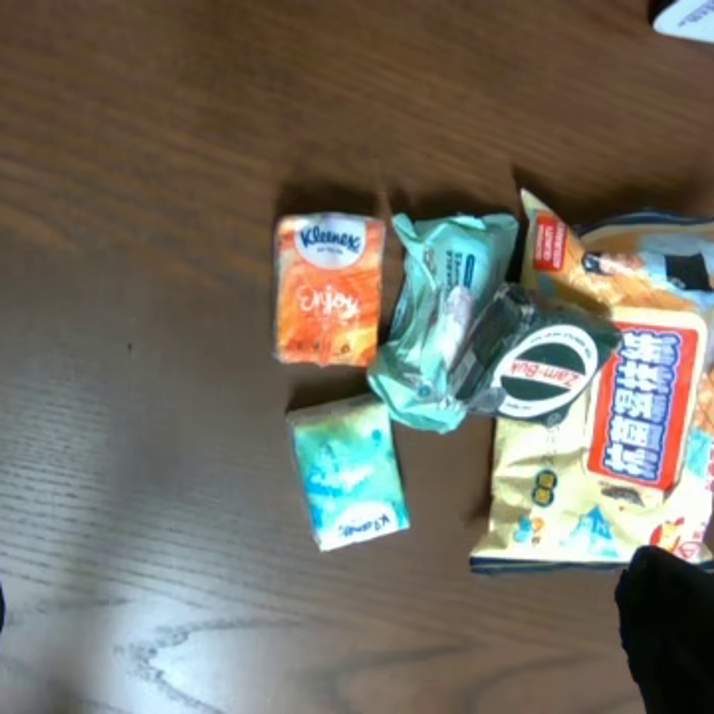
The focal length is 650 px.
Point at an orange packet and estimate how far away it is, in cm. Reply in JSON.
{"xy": [328, 240], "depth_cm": 31.4}
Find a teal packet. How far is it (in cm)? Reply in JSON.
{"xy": [461, 246], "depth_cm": 32.6}
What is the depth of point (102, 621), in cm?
35.9
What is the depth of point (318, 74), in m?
0.327
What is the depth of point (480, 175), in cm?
35.3
